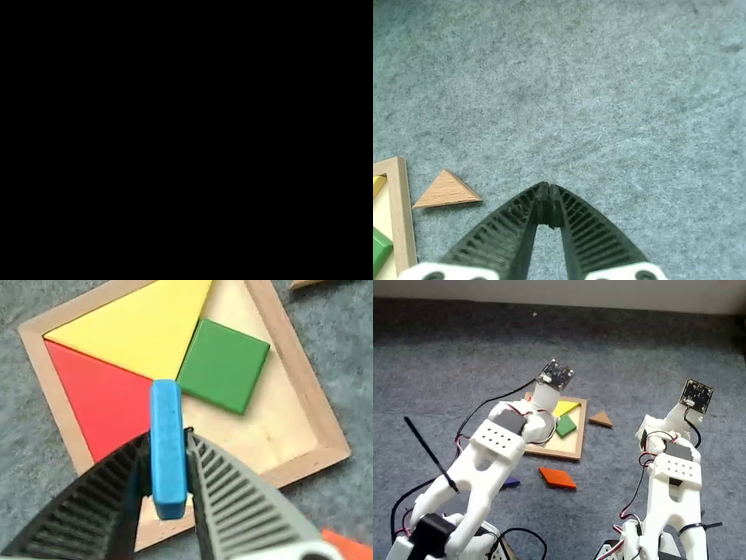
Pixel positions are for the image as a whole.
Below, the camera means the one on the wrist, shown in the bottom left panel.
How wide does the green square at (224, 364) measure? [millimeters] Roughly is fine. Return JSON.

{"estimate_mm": 35}

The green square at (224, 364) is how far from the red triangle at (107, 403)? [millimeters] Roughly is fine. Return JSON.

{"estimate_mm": 59}

